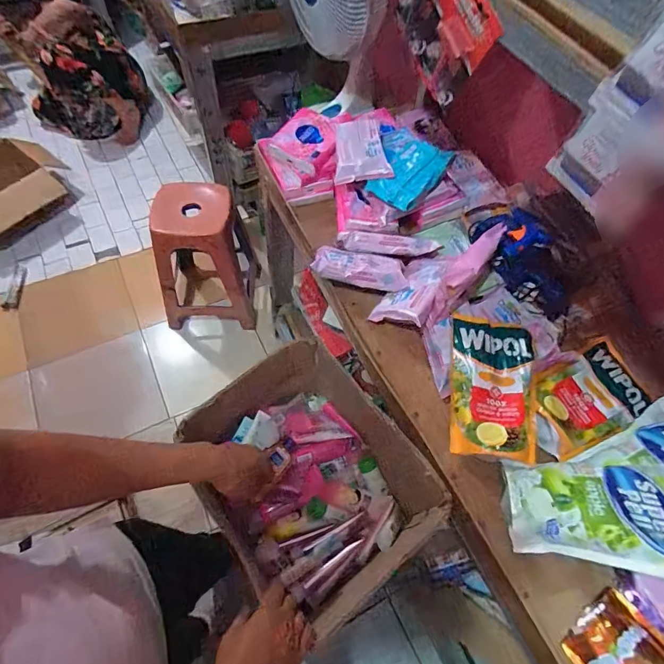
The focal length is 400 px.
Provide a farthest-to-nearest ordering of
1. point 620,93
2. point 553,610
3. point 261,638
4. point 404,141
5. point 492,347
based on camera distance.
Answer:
1. point 404,141
2. point 492,347
3. point 553,610
4. point 261,638
5. point 620,93

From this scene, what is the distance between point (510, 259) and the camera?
0.764 m

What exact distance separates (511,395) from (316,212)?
523mm

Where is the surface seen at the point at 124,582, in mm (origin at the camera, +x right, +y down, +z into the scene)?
(-243, 294, 474)

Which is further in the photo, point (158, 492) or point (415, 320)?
point (158, 492)

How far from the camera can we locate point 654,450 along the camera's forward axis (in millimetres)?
579

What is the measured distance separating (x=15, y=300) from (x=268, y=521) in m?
1.453

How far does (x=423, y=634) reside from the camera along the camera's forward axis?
1.111 meters

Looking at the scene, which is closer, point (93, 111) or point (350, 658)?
point (350, 658)

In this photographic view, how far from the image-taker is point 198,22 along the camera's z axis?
123.0cm

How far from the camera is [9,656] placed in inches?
10.47

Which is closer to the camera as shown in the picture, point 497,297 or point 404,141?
point 497,297

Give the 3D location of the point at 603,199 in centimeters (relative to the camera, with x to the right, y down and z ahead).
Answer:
(27.5, -13.4, 41.0)

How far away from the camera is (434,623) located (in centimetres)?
111.5

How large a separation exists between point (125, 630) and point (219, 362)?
1.229 metres

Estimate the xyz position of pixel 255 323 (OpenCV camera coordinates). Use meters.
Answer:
(-0.294, -0.034, 1.548)

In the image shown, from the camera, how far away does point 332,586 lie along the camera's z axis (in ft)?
2.369

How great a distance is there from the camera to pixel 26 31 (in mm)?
1756

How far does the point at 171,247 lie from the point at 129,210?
2.298 feet

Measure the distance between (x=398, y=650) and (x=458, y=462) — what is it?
844 millimetres

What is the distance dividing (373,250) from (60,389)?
1.365 metres

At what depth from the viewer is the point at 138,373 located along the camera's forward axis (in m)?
1.568

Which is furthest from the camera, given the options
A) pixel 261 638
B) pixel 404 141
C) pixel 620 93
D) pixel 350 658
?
pixel 350 658
